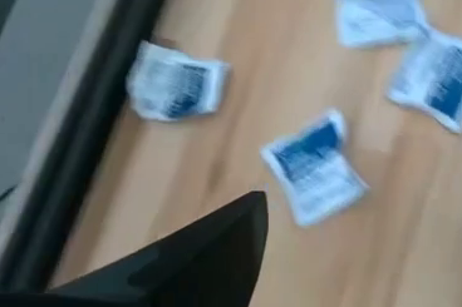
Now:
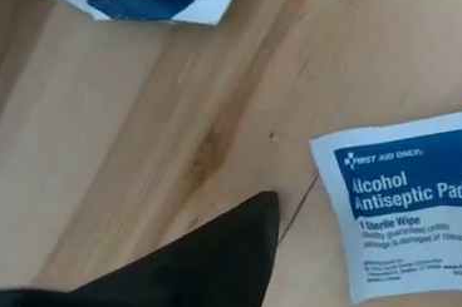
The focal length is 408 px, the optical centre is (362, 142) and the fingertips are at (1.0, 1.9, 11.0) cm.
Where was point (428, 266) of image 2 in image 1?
[329, 194]
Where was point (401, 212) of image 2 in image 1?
[310, 172]
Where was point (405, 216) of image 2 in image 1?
[312, 173]
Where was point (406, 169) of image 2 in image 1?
[305, 150]
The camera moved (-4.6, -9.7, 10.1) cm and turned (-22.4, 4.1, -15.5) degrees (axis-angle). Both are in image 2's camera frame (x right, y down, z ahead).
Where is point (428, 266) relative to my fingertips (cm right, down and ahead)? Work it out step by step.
Match in image 1: (329, 194)
Lens distortion: small
Without the rotation = (329, 194) rotated by (22.4, -4.1, 15.5) degrees = (307, 18)
Shift in y = 18 - 266 = -248 px
Pixels from centre = 18 - 142 = -124 px
Depth = (focal length * move down - pixels from centre * move ahead) / shift = (408 * (-9.7) - (-124) * 10.1) / (-248) = (-3957.6 - (-1252.4)) / (-248) = -2705.2 / (-248) = 10.9 cm
Right of the camera = (x - centre x) * depth / focal length = (428 - 362) * 10.9 / 408 = 1.8 cm
Down from the camera = (y - centre y) * depth / focal length = (266 - 142) * 10.9 / 408 = 3.3 cm
From the fingertips = (right, down, depth) - fingertips = (1.8, 3.3, 10.9) - (1.0, 1.9, 11.0) = (0.8, 1.4, -0.1) cm
Between the fingers? maybe
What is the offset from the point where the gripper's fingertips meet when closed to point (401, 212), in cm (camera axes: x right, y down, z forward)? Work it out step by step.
Match in image 1: (310, 172)
Lens distortion: small
Without the rotation = (310, 172) rotated by (22.4, -4.1, 15.5) degrees = (292, -12)
Shift in y = -12 - 212 = -224 px
Pixels from centre = -12 - 142 = -154 px
Depth = (focal length * move down - pixels from centre * move ahead) / shift = (408 * (-9.7) - (-154) * 10.1) / (-224) = (-3957.6 - (-1555.4)) / (-224) = -2402.2 / (-224) = 10.7 cm
Right of the camera = (x - centre x) * depth / focal length = (401 - 362) * 10.7 / 408 = 1.0 cm
Down from the camera = (y - centre y) * depth / focal length = (212 - 142) * 10.7 / 408 = 1.8 cm
From the fingertips = (right, down, depth) - fingertips = (1.0, 1.8, 10.7) - (1.0, 1.9, 11.0) = (0.0, -0.1, -0.3) cm
Between the fingers? yes
